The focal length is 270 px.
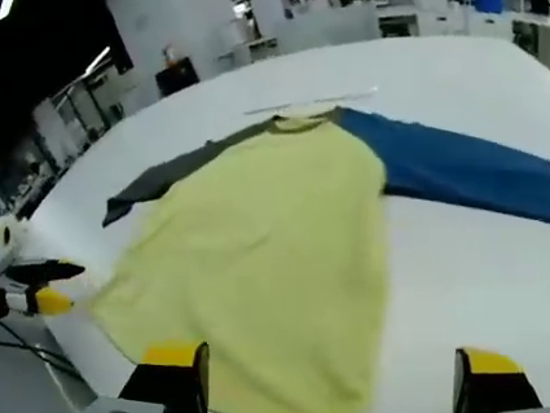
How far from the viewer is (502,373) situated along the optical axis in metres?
0.06

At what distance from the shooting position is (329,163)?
314 millimetres

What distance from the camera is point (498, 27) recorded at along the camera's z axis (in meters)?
1.24

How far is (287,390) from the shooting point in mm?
153

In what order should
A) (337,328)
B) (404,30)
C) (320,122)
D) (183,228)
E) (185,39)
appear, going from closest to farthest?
(337,328), (183,228), (320,122), (185,39), (404,30)

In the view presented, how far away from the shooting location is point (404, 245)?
20.4 cm

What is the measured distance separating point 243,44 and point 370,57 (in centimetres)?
210.2

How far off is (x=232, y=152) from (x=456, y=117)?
1.139 feet

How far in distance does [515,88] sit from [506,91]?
0.03 meters

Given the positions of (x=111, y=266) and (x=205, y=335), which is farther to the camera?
(x=111, y=266)

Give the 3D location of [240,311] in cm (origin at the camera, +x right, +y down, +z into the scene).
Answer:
(-3.1, 8.6, 21.5)

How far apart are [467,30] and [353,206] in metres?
2.23

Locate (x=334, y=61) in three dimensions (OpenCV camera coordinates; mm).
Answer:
(158, -432, 721)

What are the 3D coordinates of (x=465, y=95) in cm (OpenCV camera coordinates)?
(30.6, -19.5, 35.1)

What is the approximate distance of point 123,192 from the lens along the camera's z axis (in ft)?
1.76

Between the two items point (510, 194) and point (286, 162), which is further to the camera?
point (286, 162)

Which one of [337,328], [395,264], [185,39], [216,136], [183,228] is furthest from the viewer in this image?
[185,39]

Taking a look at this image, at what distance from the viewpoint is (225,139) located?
19.65 inches

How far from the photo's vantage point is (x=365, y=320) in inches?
6.60

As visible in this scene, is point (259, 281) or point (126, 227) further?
point (126, 227)

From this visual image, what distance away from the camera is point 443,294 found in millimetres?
160

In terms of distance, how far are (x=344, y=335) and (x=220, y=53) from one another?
2986mm

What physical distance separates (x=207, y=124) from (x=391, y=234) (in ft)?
1.80
